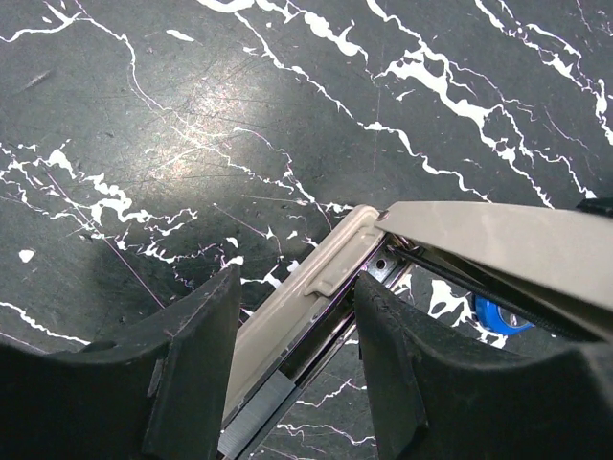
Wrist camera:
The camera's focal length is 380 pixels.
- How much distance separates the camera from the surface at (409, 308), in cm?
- Depth: 10.4 cm.
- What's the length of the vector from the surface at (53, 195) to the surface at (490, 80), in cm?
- It comes to 21.5 cm.
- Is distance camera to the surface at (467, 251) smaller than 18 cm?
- Yes.
